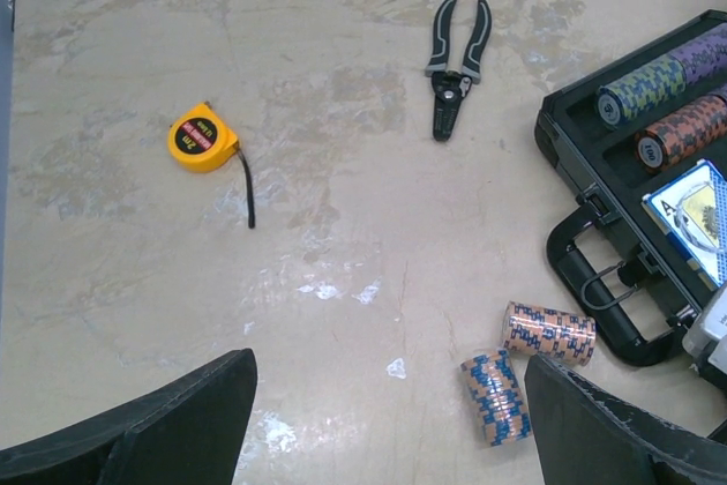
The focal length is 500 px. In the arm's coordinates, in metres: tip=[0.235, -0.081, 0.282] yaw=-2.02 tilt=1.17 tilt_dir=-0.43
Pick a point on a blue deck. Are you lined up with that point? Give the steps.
Blue deck: at (713, 222)
Going straight down, the gripper lands at: (411, 417)
Error right in the image ≈ 0.234 m
Error up in the image ≈ 0.142 m
Image right, in the arm's axes = (cos(yaw), sin(yaw)) = (cos(-2.02), sin(-2.02)) = (-0.434, -0.901)
Image up, in the arm's axes = (-sin(yaw), cos(yaw)) = (0.901, -0.434)
Move = error right × image right + error up × image up = 0.234 × (-0.434, -0.901) + 0.142 × (0.901, -0.434) = (0.026, -0.272) m
New position = tip + move = (0.235, -0.081) + (0.026, -0.272) = (0.261, -0.353) m
Length of the move = √(0.026² + (-0.272)²) = 0.273 m
Lined up (within 0.02 m)? 0.273 ≥ 0.02, so no
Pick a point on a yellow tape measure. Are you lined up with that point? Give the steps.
Yellow tape measure: at (202, 136)
Going straight down, the gripper lands at: (411, 417)
Error right in the image ≈ -0.197 m
Error up in the image ≈ 0.249 m
Image right, in the arm's axes = (cos(yaw), sin(yaw)) = (cos(-2.02), sin(-2.02)) = (-0.434, -0.901)
Image up, in the arm's axes = (-sin(yaw), cos(yaw)) = (0.901, -0.434)
Move = error right × image right + error up × image up = -0.197 × (-0.434, -0.901) + 0.249 × (0.901, -0.434) = (0.310, 0.069) m
New position = tip + move = (0.235, -0.081) + (0.310, 0.069) = (0.545, -0.012) m
Length of the move = √(0.310² + 0.069²) = 0.318 m
Lined up (within 0.02 m)? 0.318 ≥ 0.02, so no
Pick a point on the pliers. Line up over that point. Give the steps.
Pliers: at (448, 90)
Going straight down, the gripper lands at: (411, 417)
Error right in the image ≈ 0.034 m
Error up in the image ≈ 0.307 m
Image right, in the arm's axes = (cos(yaw), sin(yaw)) = (cos(-2.02), sin(-2.02)) = (-0.434, -0.901)
Image up, in the arm's axes = (-sin(yaw), cos(yaw)) = (0.901, -0.434)
Move = error right × image right + error up × image up = 0.034 × (-0.434, -0.901) + 0.307 × (0.901, -0.434) = (0.262, -0.164) m
New position = tip + move = (0.235, -0.081) + (0.262, -0.164) = (0.497, -0.245) m
Length of the move = √(0.262² + (-0.164)²) = 0.309 m
Lined up to begin with (within 0.02 m)? 0.309 ≥ 0.02, so no
